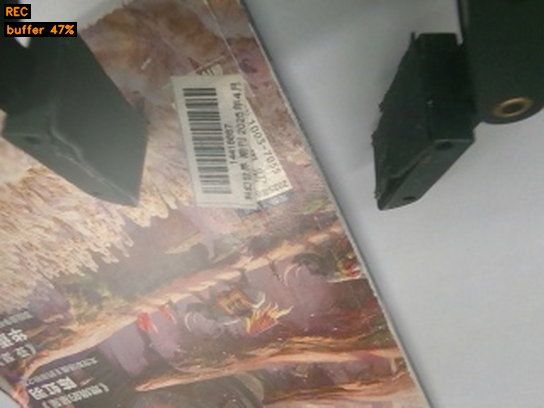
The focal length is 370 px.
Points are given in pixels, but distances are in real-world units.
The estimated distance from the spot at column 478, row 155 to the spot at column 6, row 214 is 16.2 centimeters.
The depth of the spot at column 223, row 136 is 11.1 centimeters.
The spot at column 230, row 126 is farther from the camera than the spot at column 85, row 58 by 3.3 centimeters.
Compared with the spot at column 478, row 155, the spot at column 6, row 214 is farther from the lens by 4.3 centimeters.
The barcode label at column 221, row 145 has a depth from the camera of 11.2 centimeters.
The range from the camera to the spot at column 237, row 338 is 15.2 centimeters.
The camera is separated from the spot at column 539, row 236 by 10.8 centimeters.
